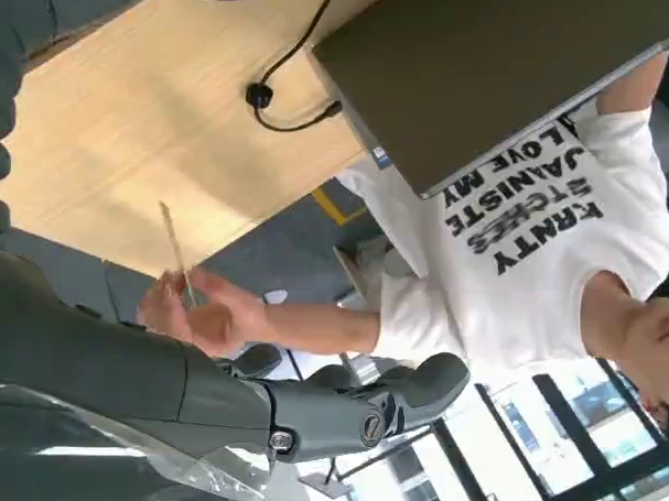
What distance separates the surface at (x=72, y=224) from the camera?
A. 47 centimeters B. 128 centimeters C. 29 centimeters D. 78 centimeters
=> A.
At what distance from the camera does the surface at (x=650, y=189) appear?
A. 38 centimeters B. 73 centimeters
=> B.
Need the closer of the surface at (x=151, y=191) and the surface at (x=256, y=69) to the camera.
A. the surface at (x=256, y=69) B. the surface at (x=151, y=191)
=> A.
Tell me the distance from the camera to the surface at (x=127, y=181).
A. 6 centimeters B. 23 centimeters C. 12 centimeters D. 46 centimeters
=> D.
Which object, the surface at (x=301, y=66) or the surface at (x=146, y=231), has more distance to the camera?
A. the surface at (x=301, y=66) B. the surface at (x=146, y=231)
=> B.
